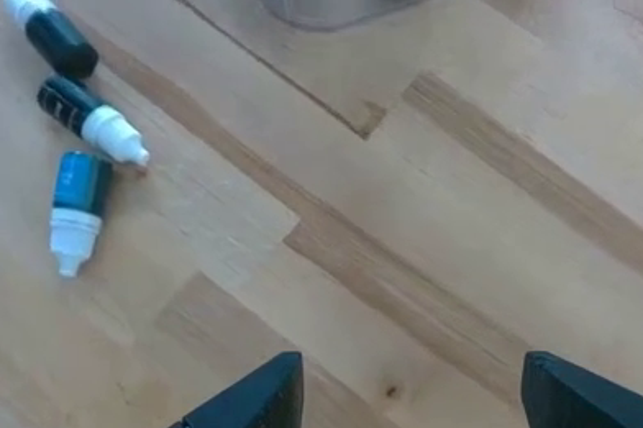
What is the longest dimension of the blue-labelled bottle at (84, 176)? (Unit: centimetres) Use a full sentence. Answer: The real-world length of the blue-labelled bottle at (84, 176) comes to approximately 4.8 cm.
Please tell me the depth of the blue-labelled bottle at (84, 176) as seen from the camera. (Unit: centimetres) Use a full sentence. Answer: The z-distance from the camera to the blue-labelled bottle at (84, 176) is 20.7 cm.
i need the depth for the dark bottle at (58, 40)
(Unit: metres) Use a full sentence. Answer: The camera is separated from the dark bottle at (58, 40) by 0.216 m.
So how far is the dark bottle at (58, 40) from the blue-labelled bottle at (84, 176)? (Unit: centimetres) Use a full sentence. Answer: The distance of the dark bottle at (58, 40) from the blue-labelled bottle at (84, 176) is about 6.0 cm.
